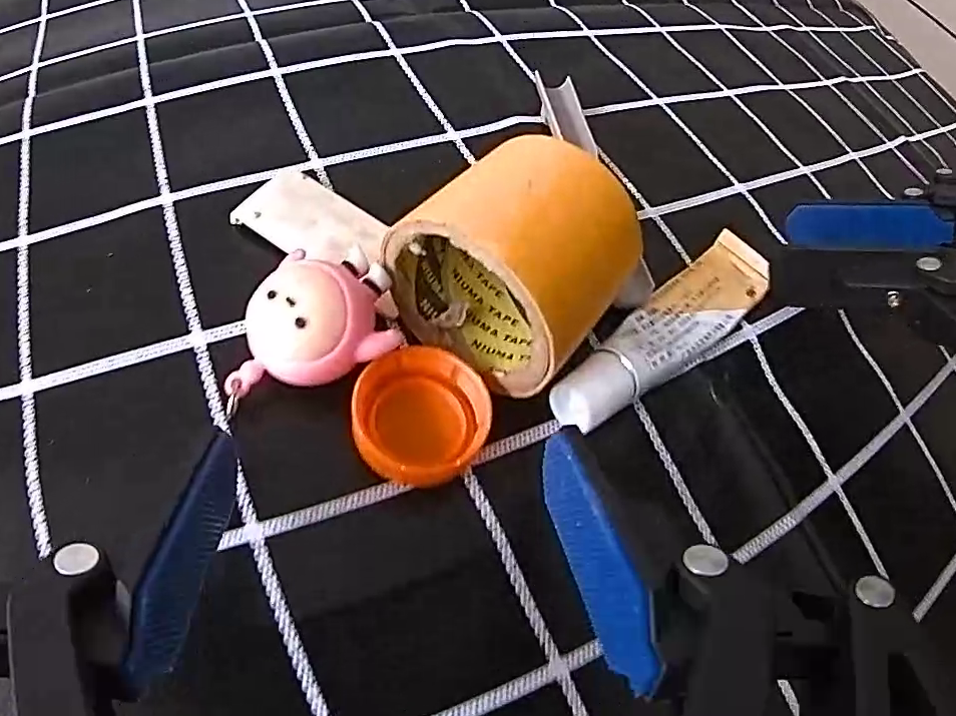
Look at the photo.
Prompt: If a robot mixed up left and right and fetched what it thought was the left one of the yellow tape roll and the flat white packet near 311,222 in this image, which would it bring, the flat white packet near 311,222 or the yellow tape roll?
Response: the yellow tape roll

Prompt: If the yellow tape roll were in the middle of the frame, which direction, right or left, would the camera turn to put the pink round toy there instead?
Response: left

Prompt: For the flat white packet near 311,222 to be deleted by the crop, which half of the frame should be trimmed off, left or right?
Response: left

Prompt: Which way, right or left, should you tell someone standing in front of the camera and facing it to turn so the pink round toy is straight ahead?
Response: right

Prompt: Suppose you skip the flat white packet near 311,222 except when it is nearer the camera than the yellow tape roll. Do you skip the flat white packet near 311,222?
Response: yes

